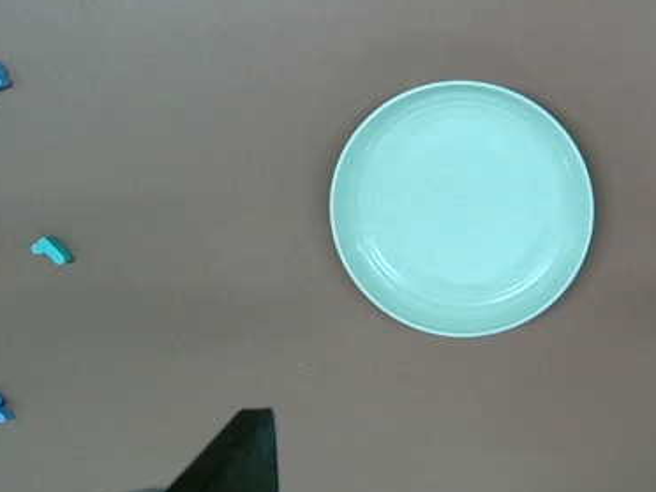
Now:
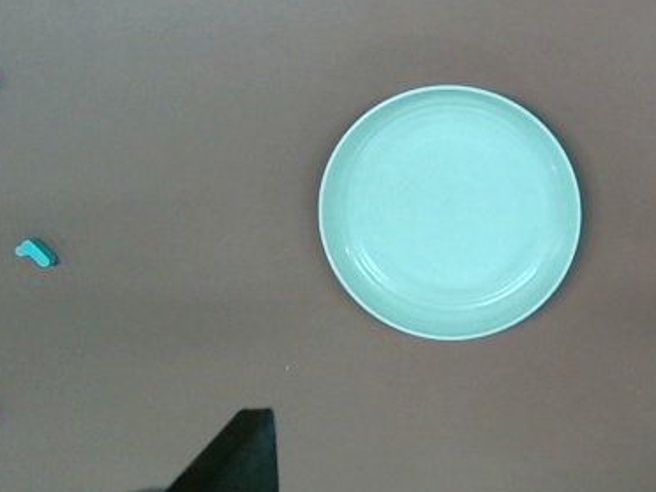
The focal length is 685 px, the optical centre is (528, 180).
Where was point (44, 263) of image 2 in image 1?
[60, 261]
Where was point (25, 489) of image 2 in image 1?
[43, 484]
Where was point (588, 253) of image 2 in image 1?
[600, 249]
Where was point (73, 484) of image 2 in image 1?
[89, 479]
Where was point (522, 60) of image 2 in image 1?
[534, 55]
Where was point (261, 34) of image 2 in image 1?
[272, 31]
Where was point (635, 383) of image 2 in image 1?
[649, 380]
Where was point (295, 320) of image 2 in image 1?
[307, 317]
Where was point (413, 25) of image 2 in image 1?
[423, 20]
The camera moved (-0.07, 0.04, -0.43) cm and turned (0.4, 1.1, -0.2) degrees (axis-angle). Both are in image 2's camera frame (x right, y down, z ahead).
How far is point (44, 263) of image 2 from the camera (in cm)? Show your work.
In image 1: (60, 261)
Lens distortion: small
Corrected for the turn = (60, 261) rotated by (-0.4, -1.1, 0.2) degrees = (40, 265)
Parallax in x = 40 − 44 = -4 px, too small to triangulate
Depth by eye ≈ 53.7 cm
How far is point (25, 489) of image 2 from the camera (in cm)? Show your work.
In image 1: (43, 484)
Lens distortion: small
Corrected for the turn = (43, 484) rotated by (-0.4, -1.1, 0.2) degrees = (20, 492)
Parallax in x = 20 − 25 = -5 px, too small to triangulate
Depth by eye ≈ 58.1 cm
